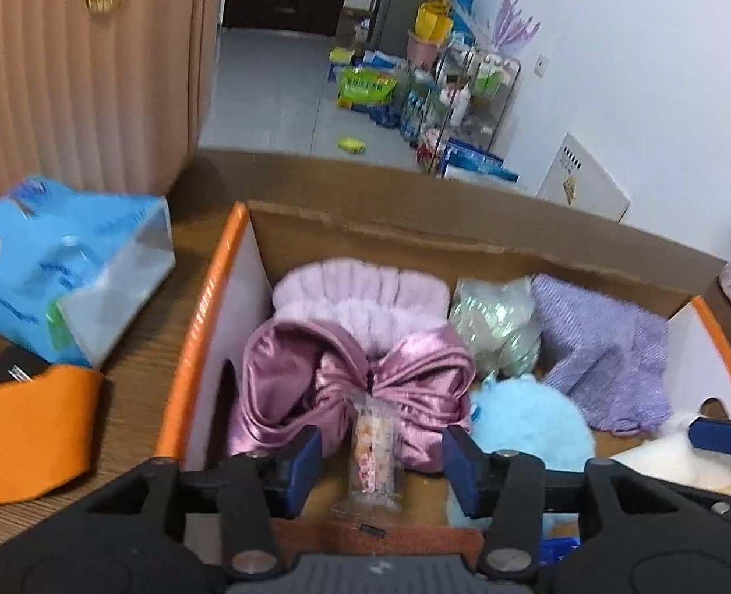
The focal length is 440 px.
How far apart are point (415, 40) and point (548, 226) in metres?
2.266

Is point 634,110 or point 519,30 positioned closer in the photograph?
point 634,110

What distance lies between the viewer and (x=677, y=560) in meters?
0.045

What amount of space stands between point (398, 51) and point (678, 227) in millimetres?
2255

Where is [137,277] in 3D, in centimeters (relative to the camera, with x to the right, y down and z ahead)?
(-13.2, -1.3, 22.8)

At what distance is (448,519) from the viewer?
0.185 meters

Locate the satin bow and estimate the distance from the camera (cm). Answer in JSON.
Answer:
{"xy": [350, 382], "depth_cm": 18.6}

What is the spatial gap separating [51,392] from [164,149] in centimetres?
17.4

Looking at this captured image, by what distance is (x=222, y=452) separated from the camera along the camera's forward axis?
15.8cm

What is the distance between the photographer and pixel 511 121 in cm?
167.6

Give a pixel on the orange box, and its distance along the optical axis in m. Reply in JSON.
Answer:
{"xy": [193, 340], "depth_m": 0.153}

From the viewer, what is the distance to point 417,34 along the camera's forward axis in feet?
7.170

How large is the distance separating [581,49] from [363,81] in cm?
145.0

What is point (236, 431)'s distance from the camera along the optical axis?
0.159m

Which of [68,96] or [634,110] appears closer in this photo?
[68,96]

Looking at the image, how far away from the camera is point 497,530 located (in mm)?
66

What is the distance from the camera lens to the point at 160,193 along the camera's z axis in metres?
0.286

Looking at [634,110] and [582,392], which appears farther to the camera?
[634,110]

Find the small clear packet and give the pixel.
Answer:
(377, 455)

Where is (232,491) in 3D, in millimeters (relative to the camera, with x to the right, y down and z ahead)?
(-28, 39, 80)
